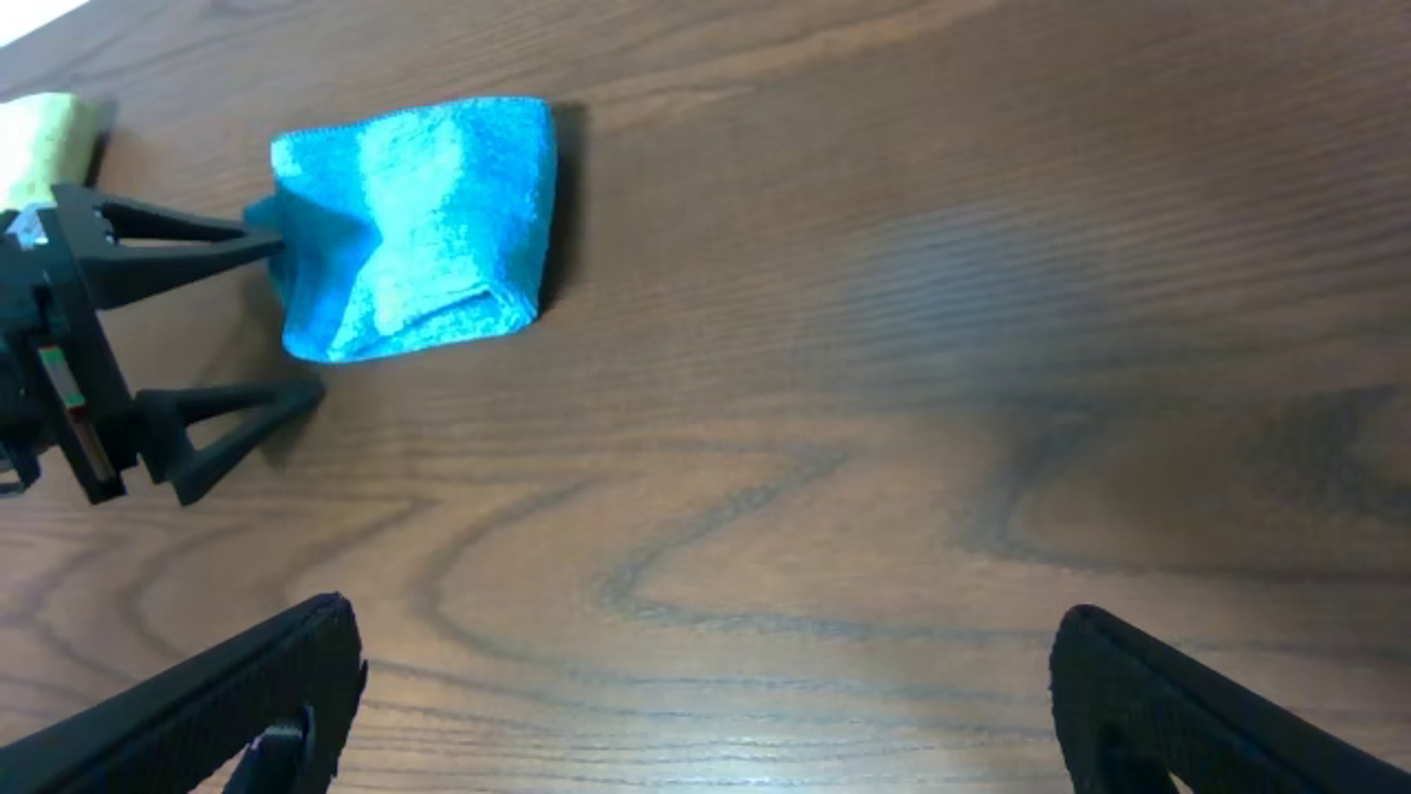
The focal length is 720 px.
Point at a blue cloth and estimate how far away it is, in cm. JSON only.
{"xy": [408, 208], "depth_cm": 33.5}
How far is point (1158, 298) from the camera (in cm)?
24.1
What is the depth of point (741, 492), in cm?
27.6
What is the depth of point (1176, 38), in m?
0.266
